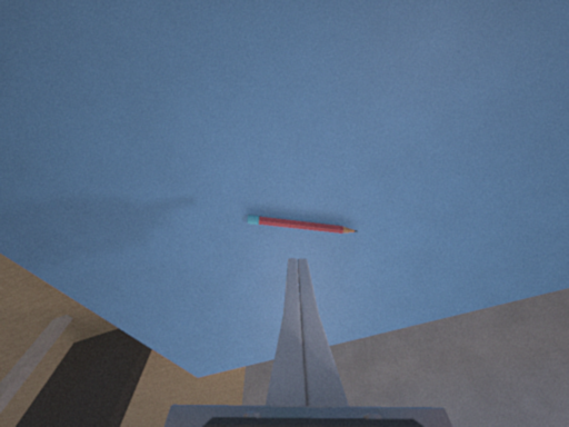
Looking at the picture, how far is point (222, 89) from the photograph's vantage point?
0.194m

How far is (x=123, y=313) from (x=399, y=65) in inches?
18.71

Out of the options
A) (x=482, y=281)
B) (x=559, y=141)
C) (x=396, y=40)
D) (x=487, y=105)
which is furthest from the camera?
(x=482, y=281)

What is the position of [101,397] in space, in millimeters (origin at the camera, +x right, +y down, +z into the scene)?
(-935, 941, 1188)

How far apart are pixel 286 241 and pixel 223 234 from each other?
3.03 inches

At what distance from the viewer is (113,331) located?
1553 mm

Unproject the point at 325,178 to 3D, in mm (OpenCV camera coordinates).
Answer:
(43, -37, 244)

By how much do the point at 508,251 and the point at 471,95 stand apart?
0.238 meters

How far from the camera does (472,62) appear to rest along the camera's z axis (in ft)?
0.622

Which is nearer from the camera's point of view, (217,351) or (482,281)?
(482,281)

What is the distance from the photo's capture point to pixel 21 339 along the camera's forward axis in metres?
1.608

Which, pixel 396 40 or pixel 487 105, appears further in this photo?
pixel 487 105

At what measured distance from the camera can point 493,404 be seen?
1.471 ft

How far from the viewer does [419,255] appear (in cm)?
31.3

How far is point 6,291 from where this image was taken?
1.325 m

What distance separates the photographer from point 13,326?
1516 millimetres

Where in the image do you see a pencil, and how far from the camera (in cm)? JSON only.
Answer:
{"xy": [298, 225], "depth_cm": 26.6}

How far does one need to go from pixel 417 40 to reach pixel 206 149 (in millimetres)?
197
